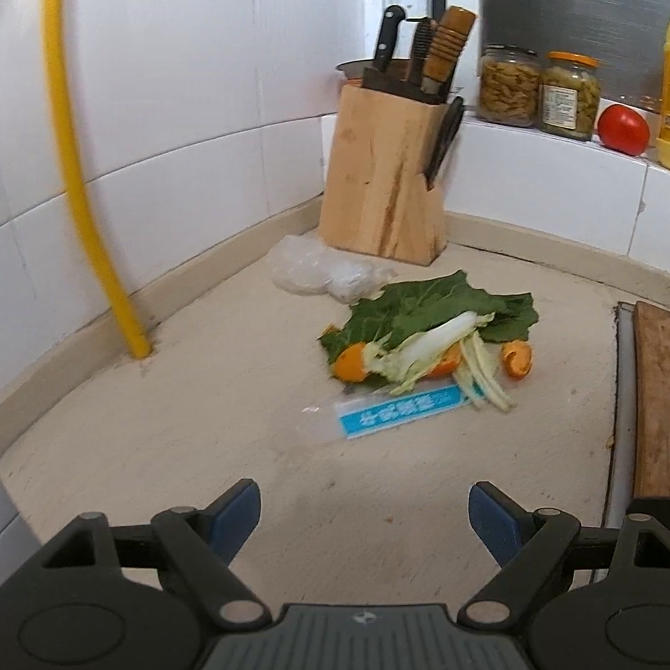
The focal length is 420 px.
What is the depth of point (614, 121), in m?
0.352
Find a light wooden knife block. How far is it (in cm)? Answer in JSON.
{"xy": [389, 186], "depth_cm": 42.7}
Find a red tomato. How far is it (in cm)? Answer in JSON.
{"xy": [623, 130], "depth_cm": 35.0}
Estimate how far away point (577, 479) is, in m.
0.244
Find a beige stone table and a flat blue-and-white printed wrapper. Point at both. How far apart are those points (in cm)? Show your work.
Beige stone table: at (180, 426), depth ≈ 28.8 cm
Flat blue-and-white printed wrapper: at (393, 413), depth ≈ 28.7 cm
Offset across the image ≈ 15.5 cm
Depth offset = 28.8 - 28.7 = 0.1 cm
Distance = √(offset across the image² + depth offset²) = √(15.5² + 0.1²) = 15.5 cm
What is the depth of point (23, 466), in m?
0.254
